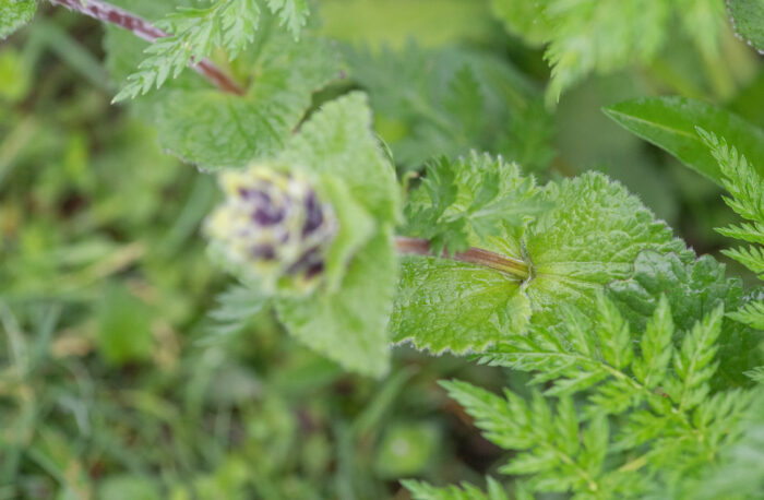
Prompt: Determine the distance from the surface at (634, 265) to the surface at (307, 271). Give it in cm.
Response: 8 centimetres.

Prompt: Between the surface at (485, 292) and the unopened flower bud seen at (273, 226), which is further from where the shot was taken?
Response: The surface at (485, 292).

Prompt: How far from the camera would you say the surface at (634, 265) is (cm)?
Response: 22 centimetres.

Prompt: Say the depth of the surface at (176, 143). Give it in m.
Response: 0.24 metres.

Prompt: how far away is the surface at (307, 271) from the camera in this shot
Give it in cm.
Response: 19 centimetres.

